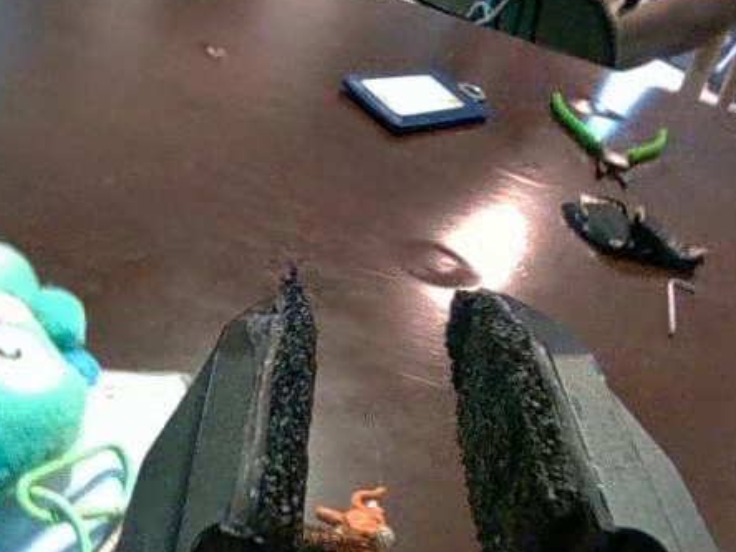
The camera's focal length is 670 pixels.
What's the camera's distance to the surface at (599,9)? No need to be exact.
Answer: It's 93 cm away.
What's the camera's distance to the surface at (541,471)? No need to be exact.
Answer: It's 8 cm away.
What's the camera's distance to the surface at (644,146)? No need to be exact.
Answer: It's 56 cm away.
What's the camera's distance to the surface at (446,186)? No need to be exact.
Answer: It's 43 cm away.
